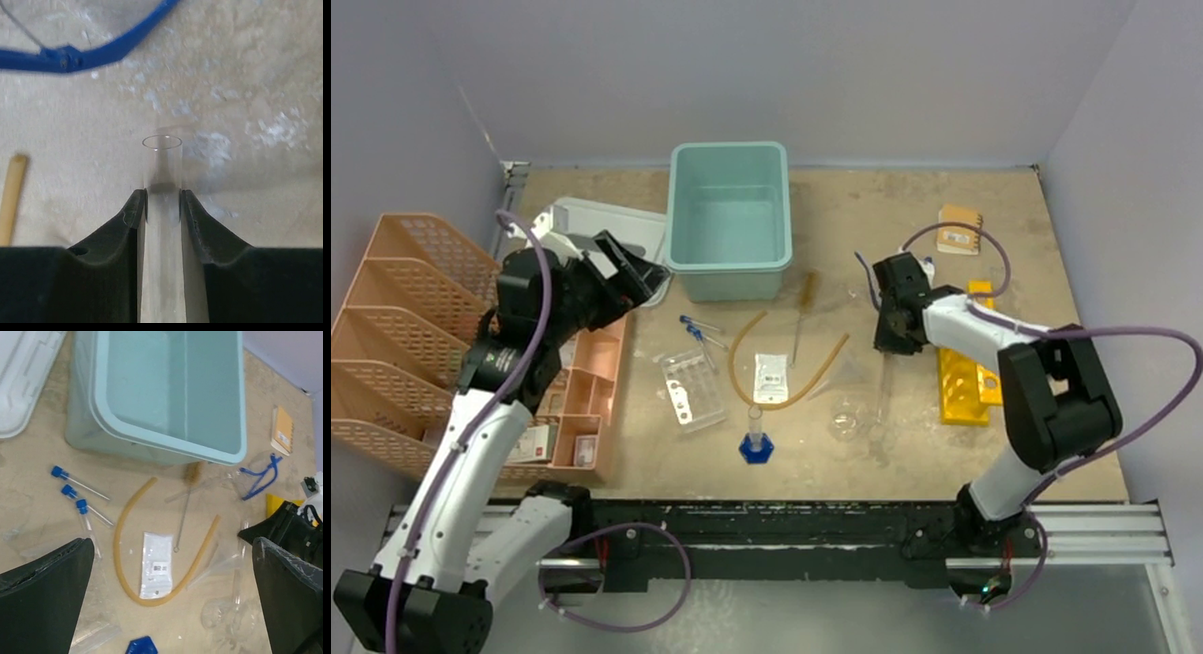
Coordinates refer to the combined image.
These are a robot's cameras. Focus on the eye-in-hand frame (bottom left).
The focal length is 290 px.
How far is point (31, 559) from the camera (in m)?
0.328
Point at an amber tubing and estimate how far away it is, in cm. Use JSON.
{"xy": [117, 552], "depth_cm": 39.9}
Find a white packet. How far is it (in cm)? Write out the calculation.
Position in the image: (156, 564)
Endpoints: (155, 598), (160, 534)
Apparent size = sqrt((160 - 155)^2 + (598 - 534)^2) = 64 px
Physical size: about 9.5 cm
Distance = focal length * physical size / apparent size = 290 * 9.5 / 64 = 43.0 cm
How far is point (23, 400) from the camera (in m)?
0.328
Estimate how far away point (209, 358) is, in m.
0.440
